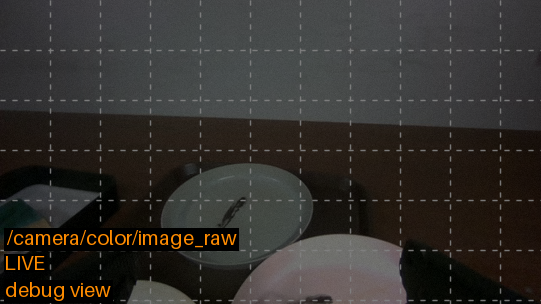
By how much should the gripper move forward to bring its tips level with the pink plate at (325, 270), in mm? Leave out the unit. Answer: 132
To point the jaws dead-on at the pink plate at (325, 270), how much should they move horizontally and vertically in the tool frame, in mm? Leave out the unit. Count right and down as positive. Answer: +58, +156
